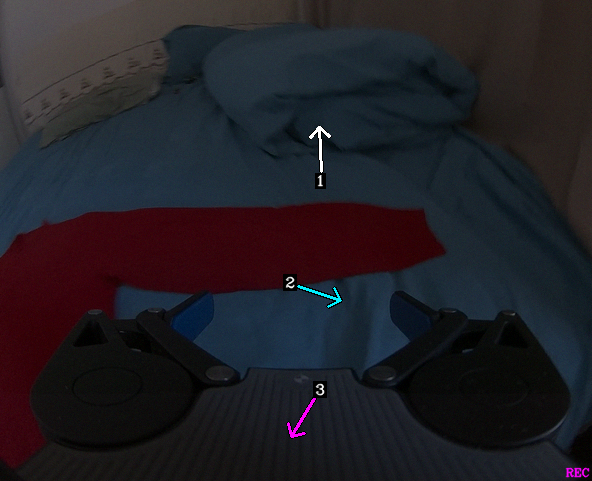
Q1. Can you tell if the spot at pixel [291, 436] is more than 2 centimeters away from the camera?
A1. yes

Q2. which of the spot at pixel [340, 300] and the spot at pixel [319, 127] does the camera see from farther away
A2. spot at pixel [319, 127]

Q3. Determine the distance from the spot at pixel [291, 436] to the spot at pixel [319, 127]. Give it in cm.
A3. 42.7

